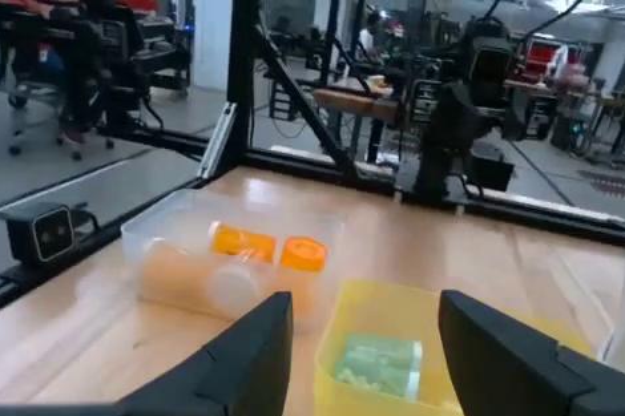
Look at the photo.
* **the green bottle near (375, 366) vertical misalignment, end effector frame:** down by 15.4cm
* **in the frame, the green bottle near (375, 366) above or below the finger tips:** below
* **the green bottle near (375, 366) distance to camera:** 33.3cm
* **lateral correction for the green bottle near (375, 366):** right by 2.3cm
